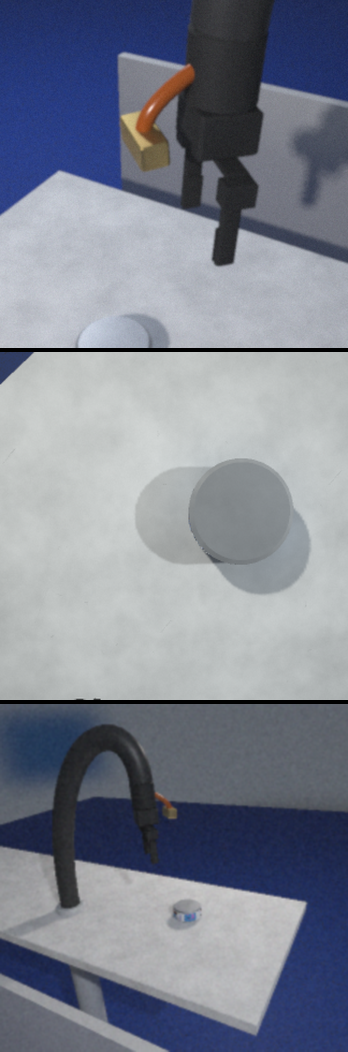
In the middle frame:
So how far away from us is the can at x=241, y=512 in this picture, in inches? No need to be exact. about 10 inches
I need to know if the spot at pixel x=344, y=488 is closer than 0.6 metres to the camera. yes
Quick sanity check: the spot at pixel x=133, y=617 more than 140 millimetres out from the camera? yes
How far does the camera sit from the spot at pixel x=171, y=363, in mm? about 301 millimetres
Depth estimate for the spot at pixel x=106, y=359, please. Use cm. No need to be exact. about 30 centimetres
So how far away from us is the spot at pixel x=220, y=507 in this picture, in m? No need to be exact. about 0.26 metres
